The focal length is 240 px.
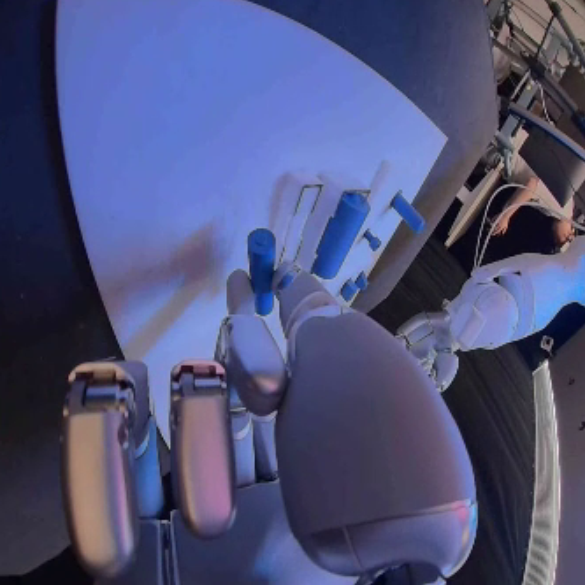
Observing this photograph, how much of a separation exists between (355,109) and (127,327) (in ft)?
0.57

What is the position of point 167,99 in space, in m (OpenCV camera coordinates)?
(-0.044, -0.059, 0.071)

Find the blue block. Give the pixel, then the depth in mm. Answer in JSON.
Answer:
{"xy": [339, 232], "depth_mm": 169}

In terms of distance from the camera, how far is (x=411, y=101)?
0.17 meters

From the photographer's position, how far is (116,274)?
3.66 inches

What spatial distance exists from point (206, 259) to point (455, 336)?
0.36 m

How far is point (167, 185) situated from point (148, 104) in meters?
0.03

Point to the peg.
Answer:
(260,264)

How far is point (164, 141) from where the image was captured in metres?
0.08

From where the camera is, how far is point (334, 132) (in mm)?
141

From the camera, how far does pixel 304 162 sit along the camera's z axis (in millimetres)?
140

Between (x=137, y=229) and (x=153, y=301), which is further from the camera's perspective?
(x=153, y=301)

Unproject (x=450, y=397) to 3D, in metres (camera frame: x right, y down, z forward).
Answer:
(0.883, 0.436, 1.080)

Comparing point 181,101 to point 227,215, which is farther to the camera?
point 227,215

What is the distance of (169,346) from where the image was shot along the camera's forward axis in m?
0.15

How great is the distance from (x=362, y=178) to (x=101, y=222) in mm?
190

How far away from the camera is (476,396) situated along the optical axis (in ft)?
3.93

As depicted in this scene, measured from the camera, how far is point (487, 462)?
978 mm

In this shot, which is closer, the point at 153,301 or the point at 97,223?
the point at 97,223
